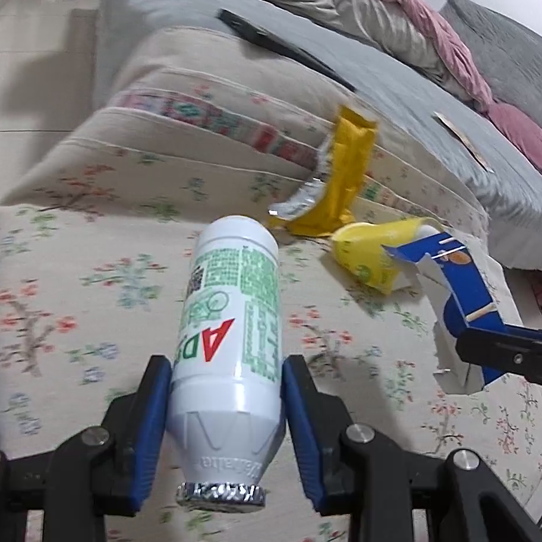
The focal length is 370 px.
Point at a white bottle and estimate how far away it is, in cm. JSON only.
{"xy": [226, 422], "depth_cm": 9.5}
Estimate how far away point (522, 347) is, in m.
0.132
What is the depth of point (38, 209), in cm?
23.9
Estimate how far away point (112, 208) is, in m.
0.262
